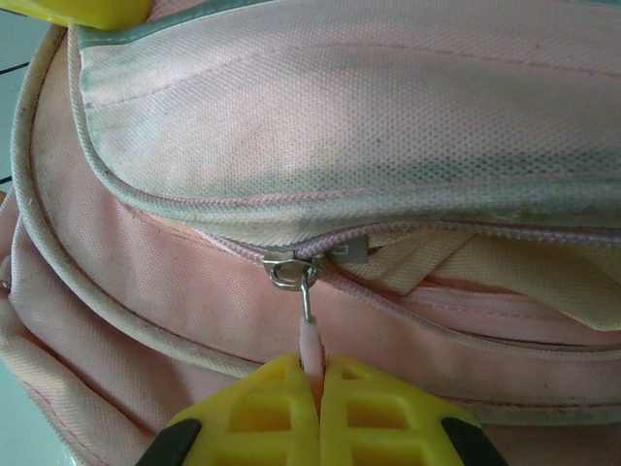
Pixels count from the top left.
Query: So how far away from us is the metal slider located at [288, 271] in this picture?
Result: 9.8 cm.
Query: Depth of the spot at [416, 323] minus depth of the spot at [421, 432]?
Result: 5.0 cm.
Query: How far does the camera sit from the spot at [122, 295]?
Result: 11.7 cm.
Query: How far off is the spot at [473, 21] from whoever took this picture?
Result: 8.3 cm.
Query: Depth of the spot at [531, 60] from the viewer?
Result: 8.0 cm.
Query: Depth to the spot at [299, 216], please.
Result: 8.5 cm.
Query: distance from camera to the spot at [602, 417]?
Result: 10.4 cm.
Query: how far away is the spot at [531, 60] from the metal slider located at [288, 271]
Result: 7.2 cm.
